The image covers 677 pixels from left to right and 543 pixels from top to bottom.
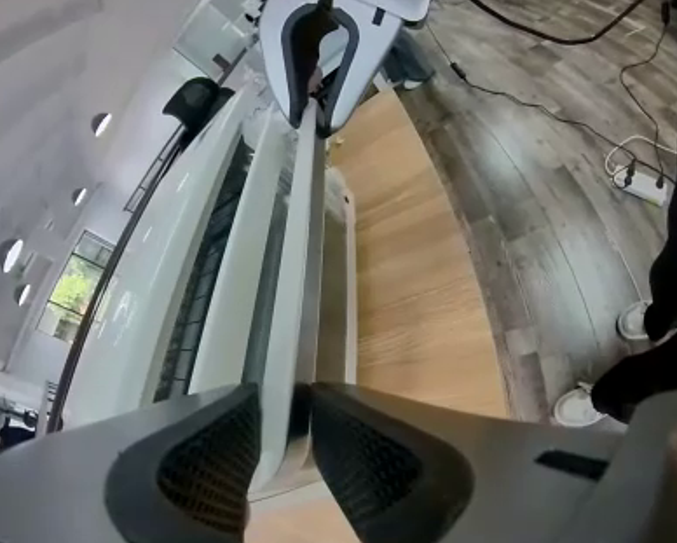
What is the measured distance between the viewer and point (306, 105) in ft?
0.608

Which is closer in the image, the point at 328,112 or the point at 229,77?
the point at 328,112

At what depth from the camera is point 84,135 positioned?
322.0 centimetres

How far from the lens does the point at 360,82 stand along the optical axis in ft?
0.532

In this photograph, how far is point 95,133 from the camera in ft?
10.687

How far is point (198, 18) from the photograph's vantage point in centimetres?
327.7

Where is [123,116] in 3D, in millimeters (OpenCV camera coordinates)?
(-4010, -3023, 3484)

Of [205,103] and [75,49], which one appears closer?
[205,103]

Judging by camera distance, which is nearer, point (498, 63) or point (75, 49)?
point (498, 63)

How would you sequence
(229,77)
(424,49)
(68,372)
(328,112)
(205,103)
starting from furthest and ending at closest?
(424,49), (229,77), (205,103), (68,372), (328,112)

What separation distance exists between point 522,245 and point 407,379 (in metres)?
0.969

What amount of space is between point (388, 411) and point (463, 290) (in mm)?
258

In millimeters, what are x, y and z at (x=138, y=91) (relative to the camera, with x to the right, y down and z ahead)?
(-3610, -3431, 3394)

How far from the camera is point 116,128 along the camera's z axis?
352.7cm

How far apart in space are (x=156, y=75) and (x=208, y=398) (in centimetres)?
594.8

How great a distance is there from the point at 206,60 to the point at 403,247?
19.343ft

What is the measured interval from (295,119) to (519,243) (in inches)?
43.36

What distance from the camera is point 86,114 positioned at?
3.029 metres

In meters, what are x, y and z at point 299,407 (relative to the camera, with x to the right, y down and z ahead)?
(-0.015, 0.057, 0.103)

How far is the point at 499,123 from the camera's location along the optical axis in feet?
4.038

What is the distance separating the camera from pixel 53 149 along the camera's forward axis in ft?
9.663

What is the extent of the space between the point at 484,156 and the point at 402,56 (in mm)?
1043

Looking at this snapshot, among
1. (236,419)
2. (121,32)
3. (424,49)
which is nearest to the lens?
(236,419)
